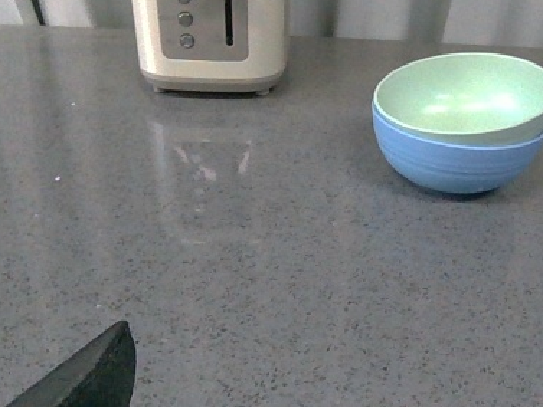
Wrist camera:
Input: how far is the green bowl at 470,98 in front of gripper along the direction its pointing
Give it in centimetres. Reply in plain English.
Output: The along-axis distance from the fingertips to the green bowl at 470,98 works out to 39.5cm.
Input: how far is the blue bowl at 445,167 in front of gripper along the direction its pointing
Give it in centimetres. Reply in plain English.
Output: The along-axis distance from the fingertips to the blue bowl at 445,167 works out to 29.4cm.
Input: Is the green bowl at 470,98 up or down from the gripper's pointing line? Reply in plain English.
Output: For pointing at the green bowl at 470,98, the required vertical shift in the end effector's frame is down.
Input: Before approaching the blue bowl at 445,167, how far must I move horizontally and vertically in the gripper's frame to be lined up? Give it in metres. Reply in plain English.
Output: The in-plane displacement from the gripper axis to the blue bowl at 445,167 amounts to 0.084m right and 0.100m down.
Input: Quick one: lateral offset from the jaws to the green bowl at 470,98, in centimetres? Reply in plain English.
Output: Centering the tool tip on the green bowl at 470,98 calls for a sideways translation of 12.3cm right.
